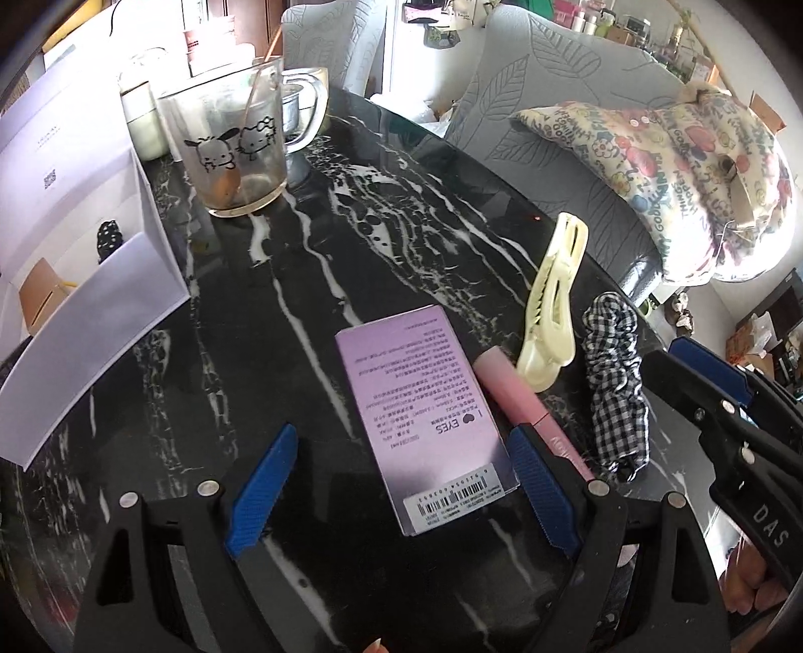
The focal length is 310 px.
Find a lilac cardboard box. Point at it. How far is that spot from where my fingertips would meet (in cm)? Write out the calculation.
Where the fingertips would meet: at (399, 420), depth: about 13.1 cm
Lilac cardboard box: at (433, 434), depth: about 11.7 cm
Ahead = object depth - fingertip depth = 11.7 - 13.1 = -1.4 cm
Right of the fingertips: about 1.3 cm
Down from the fingertips: about 0.2 cm
Straight-line distance = sqrt(ahead^2 + right^2 + down^2) = sqrt((-1.4)^2 + 1.3^2 + 0.2^2) = 1.9 cm
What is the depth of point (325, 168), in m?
0.229
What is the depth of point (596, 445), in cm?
12.4
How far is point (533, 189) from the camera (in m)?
0.353
